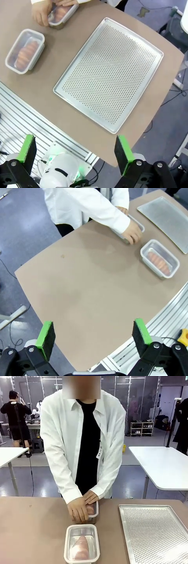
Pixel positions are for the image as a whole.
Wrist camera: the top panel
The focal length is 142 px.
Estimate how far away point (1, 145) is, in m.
0.76
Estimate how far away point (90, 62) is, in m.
0.57
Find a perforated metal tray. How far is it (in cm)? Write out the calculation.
Pixel: (111, 74)
Edge pixels: (79, 51), (141, 95)
Size in pixels = sqrt((141 - 79)**2 + (95 - 51)**2) = 76 px
Actual size ~ 31.1 cm
Distance from the camera = focal length * actual size / size in pixels = 142 * 31.1 / 76 = 58.1 cm
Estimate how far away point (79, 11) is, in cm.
58.9
